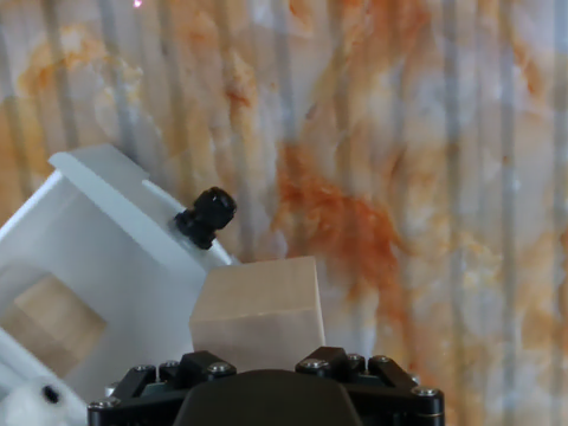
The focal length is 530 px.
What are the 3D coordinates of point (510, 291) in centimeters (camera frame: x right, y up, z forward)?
(17.9, -6.2, 42.9)

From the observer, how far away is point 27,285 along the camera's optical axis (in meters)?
0.39

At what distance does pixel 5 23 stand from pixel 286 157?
222mm

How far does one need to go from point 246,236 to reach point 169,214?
0.08 meters

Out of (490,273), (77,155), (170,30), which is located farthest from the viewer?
(490,273)

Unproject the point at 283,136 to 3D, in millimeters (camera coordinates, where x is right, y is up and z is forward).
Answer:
(0, 57, 400)

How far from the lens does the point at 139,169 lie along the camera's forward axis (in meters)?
0.39

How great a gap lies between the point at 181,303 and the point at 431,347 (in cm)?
20.5

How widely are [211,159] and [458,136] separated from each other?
185mm

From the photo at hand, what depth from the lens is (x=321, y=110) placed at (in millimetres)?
397

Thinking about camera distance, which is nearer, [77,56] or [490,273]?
[77,56]

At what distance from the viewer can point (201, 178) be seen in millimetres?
405

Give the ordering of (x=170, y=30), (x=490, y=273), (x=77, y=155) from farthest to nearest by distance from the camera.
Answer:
(x=490, y=273) > (x=170, y=30) > (x=77, y=155)

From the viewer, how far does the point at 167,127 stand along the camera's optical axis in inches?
15.60

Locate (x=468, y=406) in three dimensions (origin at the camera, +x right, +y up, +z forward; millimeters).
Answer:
(153, -161, 449)

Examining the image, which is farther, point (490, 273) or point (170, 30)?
point (490, 273)

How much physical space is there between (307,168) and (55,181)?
7.06 inches

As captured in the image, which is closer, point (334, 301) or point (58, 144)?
point (58, 144)

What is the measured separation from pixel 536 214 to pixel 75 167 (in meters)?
0.33

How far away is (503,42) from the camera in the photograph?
391mm

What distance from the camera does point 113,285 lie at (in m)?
0.41

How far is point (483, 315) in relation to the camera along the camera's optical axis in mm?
433

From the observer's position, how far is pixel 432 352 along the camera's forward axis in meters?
0.44
